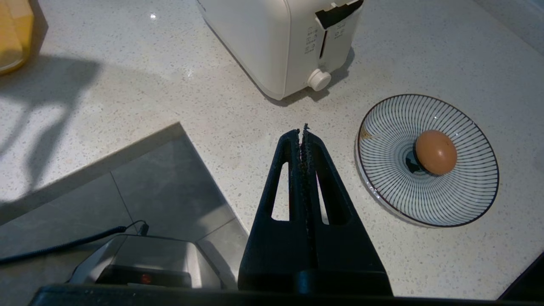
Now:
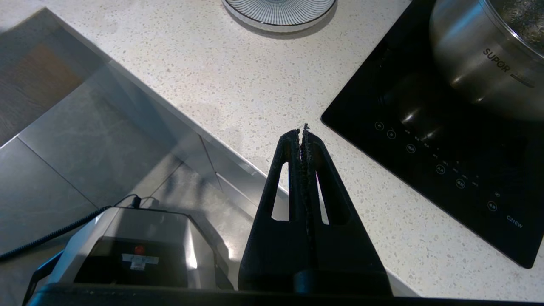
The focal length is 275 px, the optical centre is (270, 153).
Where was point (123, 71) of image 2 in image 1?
[230, 208]
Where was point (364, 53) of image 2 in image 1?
[514, 272]
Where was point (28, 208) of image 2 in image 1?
[83, 218]
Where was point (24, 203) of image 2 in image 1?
[82, 212]
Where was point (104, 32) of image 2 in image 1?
[226, 164]
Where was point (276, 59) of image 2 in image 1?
[404, 251]
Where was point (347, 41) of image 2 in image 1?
[493, 247]
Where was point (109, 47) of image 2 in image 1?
[226, 184]
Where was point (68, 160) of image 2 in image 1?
[132, 182]
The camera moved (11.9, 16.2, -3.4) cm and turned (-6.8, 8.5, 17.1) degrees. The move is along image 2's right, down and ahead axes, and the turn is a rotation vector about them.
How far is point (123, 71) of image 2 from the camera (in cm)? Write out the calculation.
Same point in image 1: (230, 208)
Lens distortion: small
Without the rotation = (230, 208) rotated by (6.8, -8.5, -17.1) degrees = (202, 192)
Shift in y = 192 - 71 = 121 px
Pixels from centre = 192 - 153 = 39 px
Depth = (focal length × move down - pixels from centre × move ahead) / shift = (275 × 16.2 - 39 × (-3.4)) / 121 = (4455 - (-132.6)) / 121 = 4587.6 / 121 = 37.9 cm
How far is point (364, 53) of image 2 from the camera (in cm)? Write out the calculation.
Same point in image 1: (514, 272)
Lens distortion: small
Without the rotation = (514, 272) rotated by (6.8, -8.5, -17.1) degrees = (460, 165)
Shift in y = 165 - 53 = 112 px
Pixels from centre = 165 - 153 = 12 px
Depth = (focal length × move down - pixels from centre × move ahead) / shift = (275 × 16.2 - 12 × (-3.4)) / 112 = (4455 - (-40.8)) / 112 = 4495.8 / 112 = 40.1 cm
